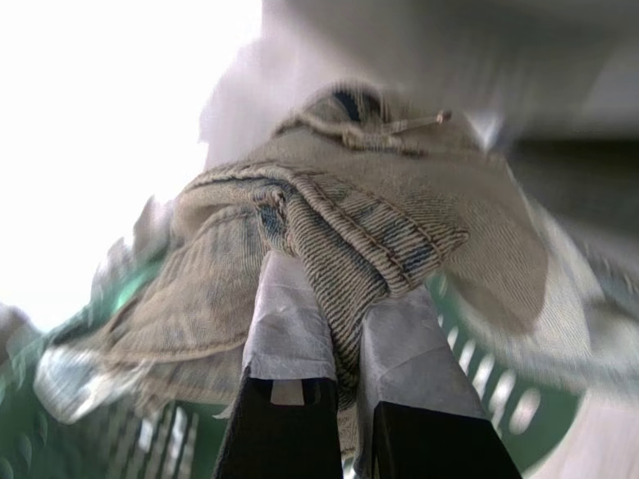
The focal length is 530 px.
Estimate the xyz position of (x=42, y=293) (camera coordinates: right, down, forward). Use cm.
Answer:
(-31.5, 6.1, 57.9)

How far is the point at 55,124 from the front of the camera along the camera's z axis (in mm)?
544

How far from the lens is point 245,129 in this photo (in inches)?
22.16

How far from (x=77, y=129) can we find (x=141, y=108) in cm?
7.2

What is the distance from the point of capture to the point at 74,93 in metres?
0.539

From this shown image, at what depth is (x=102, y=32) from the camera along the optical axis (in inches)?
20.81

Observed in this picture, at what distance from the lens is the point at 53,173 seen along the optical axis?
1.819 ft

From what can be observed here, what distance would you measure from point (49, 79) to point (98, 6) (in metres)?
0.089

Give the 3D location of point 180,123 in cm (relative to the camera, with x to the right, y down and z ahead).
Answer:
(-14.6, -12.2, 55.2)

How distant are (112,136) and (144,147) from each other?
1.38 inches

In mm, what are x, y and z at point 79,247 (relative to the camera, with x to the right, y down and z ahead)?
(-267, 9, 571)

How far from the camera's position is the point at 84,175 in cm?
55.8

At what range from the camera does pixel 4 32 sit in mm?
524

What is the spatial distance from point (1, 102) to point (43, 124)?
0.048m

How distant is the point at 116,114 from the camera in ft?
1.795

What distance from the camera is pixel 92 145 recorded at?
0.552 metres
